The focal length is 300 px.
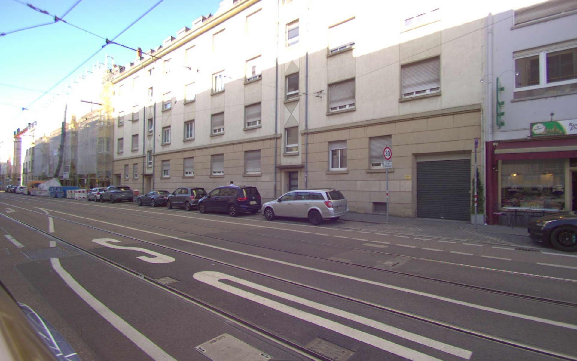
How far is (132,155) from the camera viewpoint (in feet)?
113

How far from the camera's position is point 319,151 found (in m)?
17.4

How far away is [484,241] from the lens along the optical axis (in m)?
9.02

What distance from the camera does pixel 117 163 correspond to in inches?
1469

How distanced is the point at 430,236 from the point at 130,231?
975 cm

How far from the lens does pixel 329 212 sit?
12.4 meters

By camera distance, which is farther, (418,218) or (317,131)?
(317,131)

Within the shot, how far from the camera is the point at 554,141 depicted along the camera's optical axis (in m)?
10.6

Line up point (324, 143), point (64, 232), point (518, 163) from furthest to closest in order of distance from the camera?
point (324, 143) → point (518, 163) → point (64, 232)

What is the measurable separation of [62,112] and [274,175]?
155 ft

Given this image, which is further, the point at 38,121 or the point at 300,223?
the point at 38,121

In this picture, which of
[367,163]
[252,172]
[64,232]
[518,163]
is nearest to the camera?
[64,232]

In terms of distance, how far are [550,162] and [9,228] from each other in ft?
64.3

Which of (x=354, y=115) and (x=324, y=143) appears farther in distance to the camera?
(x=324, y=143)

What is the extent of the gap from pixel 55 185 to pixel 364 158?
48.5 meters

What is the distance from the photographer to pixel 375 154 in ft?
50.2

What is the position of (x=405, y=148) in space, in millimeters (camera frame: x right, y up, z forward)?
(5726, 1442, 14152)

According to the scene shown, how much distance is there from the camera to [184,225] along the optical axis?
11.2 m

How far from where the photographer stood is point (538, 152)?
1036 cm

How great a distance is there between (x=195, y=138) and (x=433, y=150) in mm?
19139

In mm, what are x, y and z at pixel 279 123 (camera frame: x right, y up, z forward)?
(-302, 3561, 19529)

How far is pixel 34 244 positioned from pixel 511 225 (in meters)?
15.4

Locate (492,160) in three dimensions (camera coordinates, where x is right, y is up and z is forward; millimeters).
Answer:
(8241, 740, 11838)
